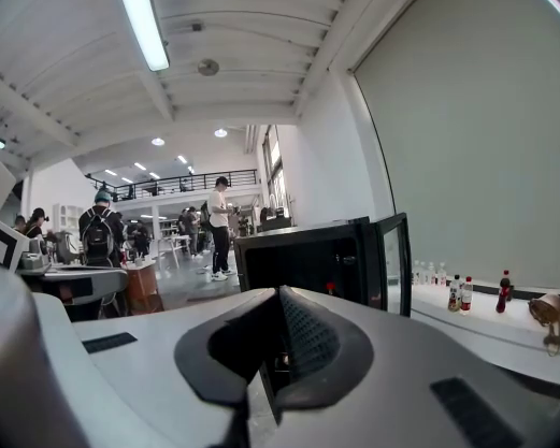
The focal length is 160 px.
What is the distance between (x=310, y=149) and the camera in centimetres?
241.9

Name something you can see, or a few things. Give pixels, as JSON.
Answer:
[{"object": "open fridge", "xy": [302, 258]}]

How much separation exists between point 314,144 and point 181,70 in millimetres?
2115

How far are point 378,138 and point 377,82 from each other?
0.615 metres

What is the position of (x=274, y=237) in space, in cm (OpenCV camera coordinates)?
(-1.6, 4.3, 49.2)

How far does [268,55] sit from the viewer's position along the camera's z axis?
1.412m

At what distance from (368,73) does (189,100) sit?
8.157 ft

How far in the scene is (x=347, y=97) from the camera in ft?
4.548

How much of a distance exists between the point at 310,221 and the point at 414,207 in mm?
1746

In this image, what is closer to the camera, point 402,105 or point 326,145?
point 402,105

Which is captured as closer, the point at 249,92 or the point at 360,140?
the point at 360,140

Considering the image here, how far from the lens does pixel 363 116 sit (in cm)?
139.6

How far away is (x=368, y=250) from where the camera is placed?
388 millimetres

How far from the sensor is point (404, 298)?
61.1 cm

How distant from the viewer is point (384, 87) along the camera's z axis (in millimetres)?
1136

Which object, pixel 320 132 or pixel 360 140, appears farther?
pixel 320 132

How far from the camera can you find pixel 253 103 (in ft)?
7.580

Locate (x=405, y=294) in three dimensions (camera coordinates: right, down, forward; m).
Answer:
(0.566, 0.333, 0.612)
